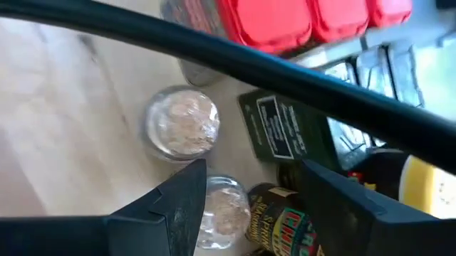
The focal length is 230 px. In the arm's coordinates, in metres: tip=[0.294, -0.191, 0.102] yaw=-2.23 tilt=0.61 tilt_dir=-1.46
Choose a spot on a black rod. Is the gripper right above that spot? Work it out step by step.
Black rod: at (422, 134)
Where the gripper would land: (188, 155)
Error right in the image ~ -0.005 m (measured in the arm's xy plane; from this camera angle, the point appears right of the landing spot)
Error up in the image ~ 0.015 m
Image right, in the arm's axes = (cos(yaw), sin(yaw)) = (cos(-2.23), sin(-2.23)) = (-0.612, -0.790)
Image up, in the arm's axes = (-sin(yaw), cos(yaw)) = (0.790, -0.612)
Move = error right * image right + error up * image up = -0.005 * (-0.612, -0.790) + 0.015 * (0.790, -0.612) = (0.015, -0.005) m
Target = tip + move = (0.294, -0.191) + (0.015, -0.005) = (0.309, -0.196) m
Distance to move = sqrt(0.015**2 + (-0.005)**2) = 0.016 m
Lined up (within 0.02 m)? 0.016 < 0.02, so yes
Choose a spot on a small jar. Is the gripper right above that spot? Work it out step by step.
Small jar: at (181, 124)
Where the gripper would land: (188, 155)
Error right in the image ~ -0.021 m
Error up in the image ~ 0.024 m
Image right, in the arm's axes = (cos(yaw), sin(yaw)) = (cos(-2.23), sin(-2.23)) = (-0.612, -0.790)
Image up, in the arm's axes = (-sin(yaw), cos(yaw)) = (0.790, -0.612)
Move = error right * image right + error up * image up = -0.021 * (-0.612, -0.790) + 0.024 * (0.790, -0.612) = (0.032, 0.002) m
Target = tip + move = (0.294, -0.191) + (0.032, 0.002) = (0.326, -0.189) m
Distance to move = sqrt(0.032**2 + 0.002**2) = 0.032 m
Lined up (within 0.02 m)? 0.032 >= 0.02, so no
